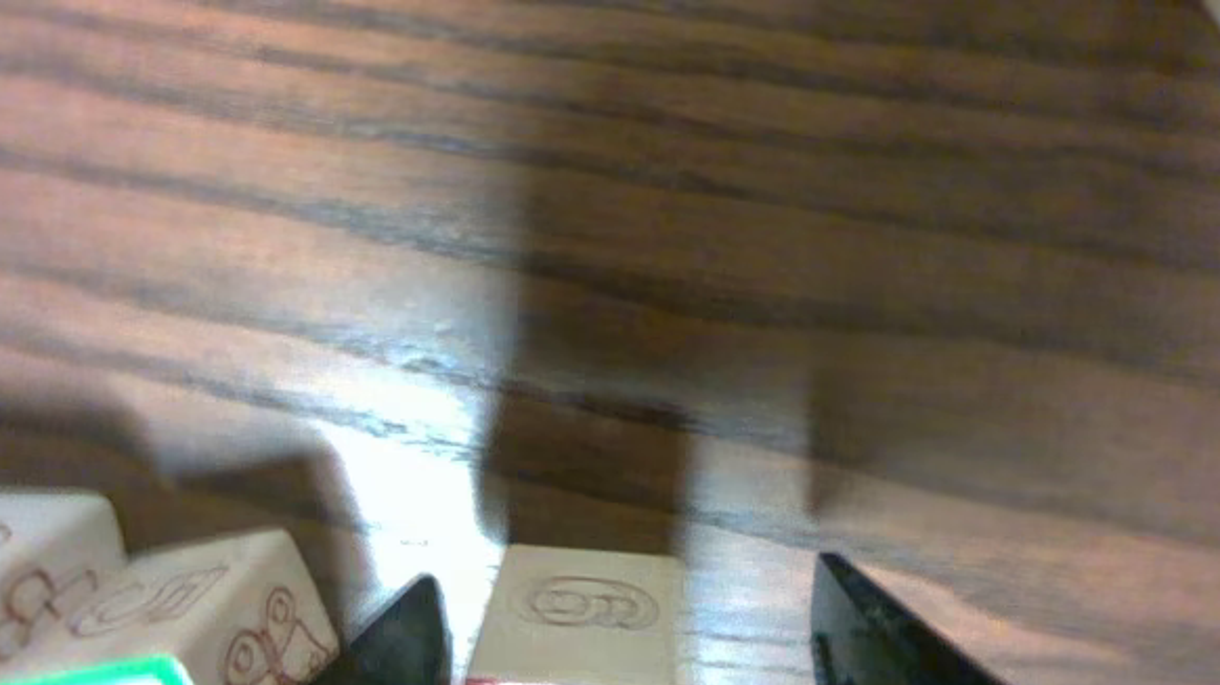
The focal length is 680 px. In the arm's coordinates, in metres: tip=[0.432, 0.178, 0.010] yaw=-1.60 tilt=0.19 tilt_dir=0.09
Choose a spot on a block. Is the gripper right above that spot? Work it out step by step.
Block: at (34, 541)
Going straight down, the gripper lands at: (612, 586)
Error right in the image ≈ -0.079 m
Error up in the image ≈ 0.012 m
Image right, in the arm's axes = (cos(yaw), sin(yaw)) = (cos(-1.60), sin(-1.60)) = (-0.029, -1.000)
Image up, in the arm's axes = (-sin(yaw), cos(yaw)) = (1.000, -0.029)
Move = error right * image right + error up * image up = -0.079 * (-0.029, -1.000) + 0.012 * (1.000, -0.029) = (0.014, 0.079) m
Target = tip + move = (0.432, 0.178) + (0.014, 0.079) = (0.446, 0.257) m
Length of the move = sqrt(0.014^2 + 0.079^2) = 0.080 m
Lined up (within 0.02 m)? 0.080 >= 0.02, so no
